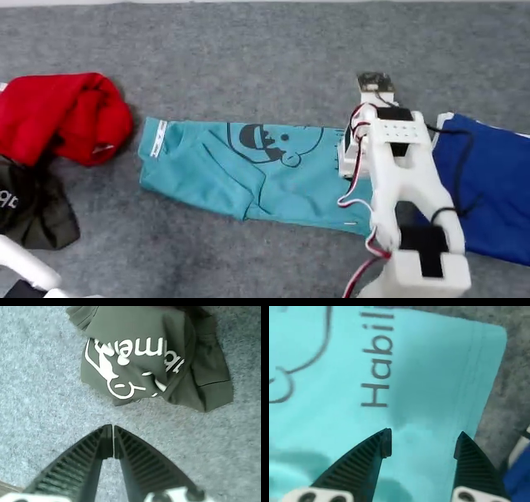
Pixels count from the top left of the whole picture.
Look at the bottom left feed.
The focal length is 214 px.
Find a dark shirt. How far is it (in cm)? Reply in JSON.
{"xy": [153, 360], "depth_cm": 15.8}
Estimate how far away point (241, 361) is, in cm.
22.5
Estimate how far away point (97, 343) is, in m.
0.21
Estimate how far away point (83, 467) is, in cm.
9.3
